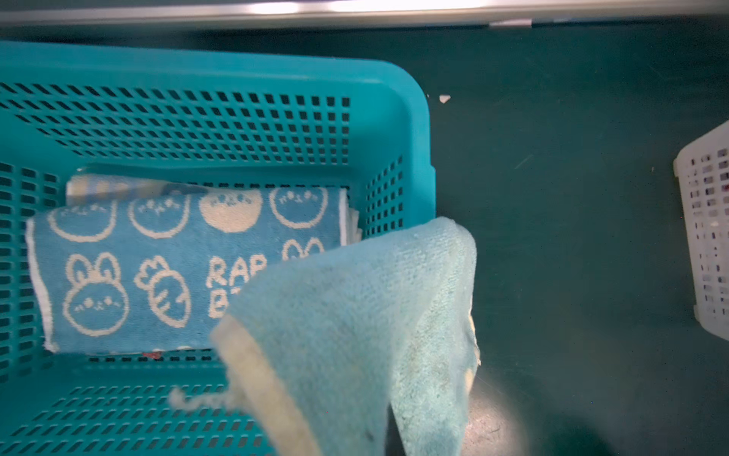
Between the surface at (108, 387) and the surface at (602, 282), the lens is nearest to the surface at (108, 387).
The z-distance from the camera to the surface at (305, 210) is 8.8 inches.
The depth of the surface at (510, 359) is 10.8 inches.
